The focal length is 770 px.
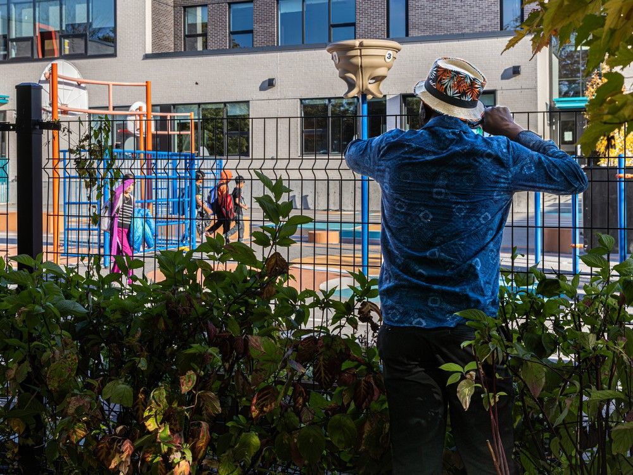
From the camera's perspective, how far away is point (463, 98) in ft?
8.52

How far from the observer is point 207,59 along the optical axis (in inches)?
1219

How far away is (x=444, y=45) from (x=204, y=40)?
1085cm

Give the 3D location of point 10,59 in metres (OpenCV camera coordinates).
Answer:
(-13.31, -7.72, 33.31)

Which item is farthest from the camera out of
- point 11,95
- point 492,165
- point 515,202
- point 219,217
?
point 11,95

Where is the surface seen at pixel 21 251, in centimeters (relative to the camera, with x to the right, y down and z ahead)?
(-152, 7, 396)

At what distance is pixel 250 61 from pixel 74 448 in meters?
28.9

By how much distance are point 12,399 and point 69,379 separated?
41 cm

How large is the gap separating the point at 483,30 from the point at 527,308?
94.1 feet

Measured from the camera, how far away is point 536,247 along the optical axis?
10062 millimetres

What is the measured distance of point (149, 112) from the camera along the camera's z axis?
1475 centimetres

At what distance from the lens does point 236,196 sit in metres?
9.53

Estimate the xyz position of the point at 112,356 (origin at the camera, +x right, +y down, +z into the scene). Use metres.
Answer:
(-0.79, 0.46, 2.97)

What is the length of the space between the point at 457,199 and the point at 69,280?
176 centimetres

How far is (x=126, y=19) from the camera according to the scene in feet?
104

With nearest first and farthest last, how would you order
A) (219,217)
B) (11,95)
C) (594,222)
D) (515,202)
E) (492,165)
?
(492,165)
(219,217)
(594,222)
(515,202)
(11,95)

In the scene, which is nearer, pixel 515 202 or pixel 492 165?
pixel 492 165

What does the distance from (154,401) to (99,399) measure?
1.13ft

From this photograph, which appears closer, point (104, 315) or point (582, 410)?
point (582, 410)

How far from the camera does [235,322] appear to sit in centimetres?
283

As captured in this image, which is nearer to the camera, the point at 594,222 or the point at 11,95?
the point at 594,222

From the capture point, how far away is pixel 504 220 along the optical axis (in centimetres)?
263

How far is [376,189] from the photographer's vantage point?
21.5 metres
